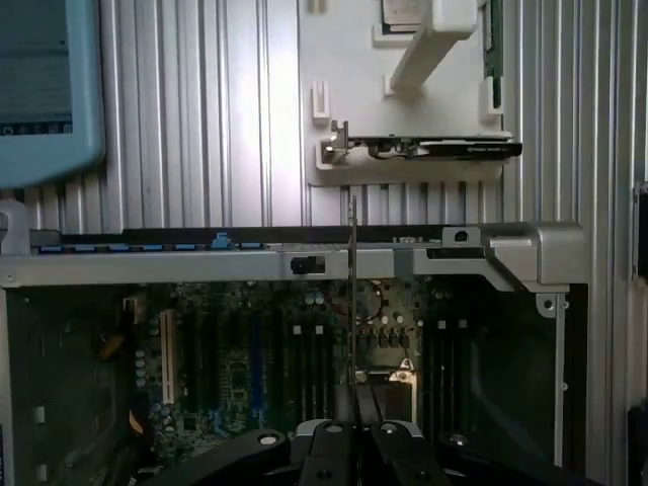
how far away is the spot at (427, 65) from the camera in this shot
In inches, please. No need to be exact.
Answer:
13 in
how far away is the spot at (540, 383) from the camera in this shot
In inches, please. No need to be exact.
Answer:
11 in
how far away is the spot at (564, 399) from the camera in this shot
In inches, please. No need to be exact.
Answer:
9 in
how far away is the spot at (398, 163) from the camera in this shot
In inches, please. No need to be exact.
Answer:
16 in
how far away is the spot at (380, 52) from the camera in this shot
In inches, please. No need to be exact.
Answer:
15 in
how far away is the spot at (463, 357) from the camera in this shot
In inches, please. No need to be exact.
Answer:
15 in
